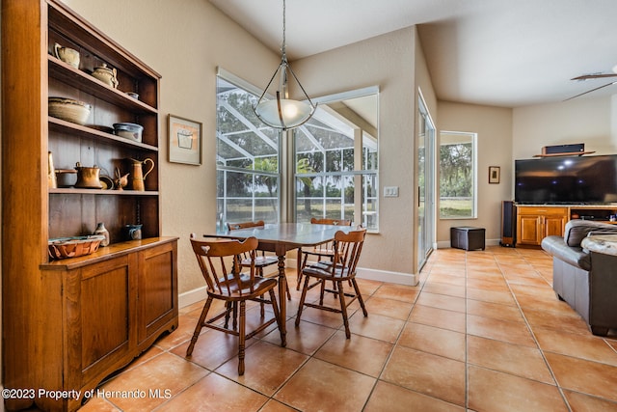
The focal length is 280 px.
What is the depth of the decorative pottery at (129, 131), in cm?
201.4
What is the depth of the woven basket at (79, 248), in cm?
148.8
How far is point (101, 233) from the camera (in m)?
1.824
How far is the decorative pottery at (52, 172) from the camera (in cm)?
148.2
